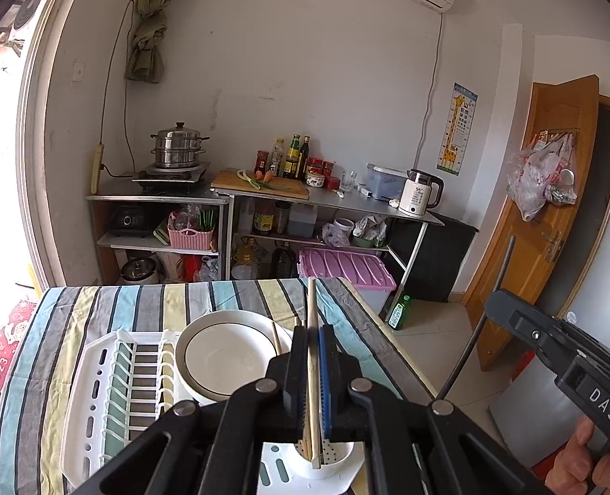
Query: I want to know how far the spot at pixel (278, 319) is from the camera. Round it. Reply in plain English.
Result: The spot at pixel (278, 319) sits 19 inches from the camera.
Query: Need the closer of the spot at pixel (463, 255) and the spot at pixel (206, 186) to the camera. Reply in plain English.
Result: Between the spot at pixel (463, 255) and the spot at pixel (206, 186), the one closer to the camera is the spot at pixel (206, 186).
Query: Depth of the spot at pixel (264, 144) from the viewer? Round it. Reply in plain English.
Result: The range from the camera to the spot at pixel (264, 144) is 56 inches.
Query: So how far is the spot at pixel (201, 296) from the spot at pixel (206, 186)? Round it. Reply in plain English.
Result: Measured in 3D, the distance from the spot at pixel (201, 296) to the spot at pixel (206, 186) is 33 inches.
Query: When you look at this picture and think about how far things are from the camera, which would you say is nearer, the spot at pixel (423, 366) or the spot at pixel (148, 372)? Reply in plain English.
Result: In the depth comparison of the spot at pixel (423, 366) and the spot at pixel (148, 372), the closer one is the spot at pixel (148, 372).
